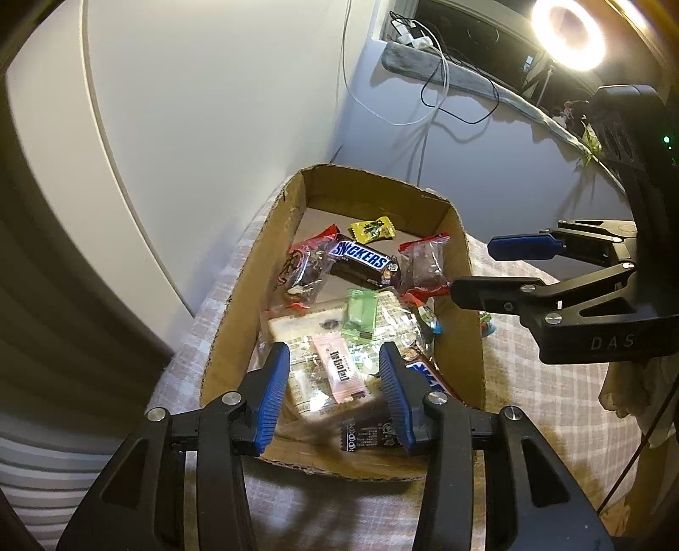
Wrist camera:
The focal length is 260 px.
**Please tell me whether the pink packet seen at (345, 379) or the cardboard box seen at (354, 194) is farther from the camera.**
That's the cardboard box.

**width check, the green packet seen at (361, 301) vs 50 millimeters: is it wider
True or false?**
false

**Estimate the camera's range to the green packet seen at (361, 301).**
Close to 18.4 centimeters.

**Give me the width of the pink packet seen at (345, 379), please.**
I'd say 1.7 centimeters.

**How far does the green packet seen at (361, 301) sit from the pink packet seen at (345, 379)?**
About 5.9 centimeters, straight-line.

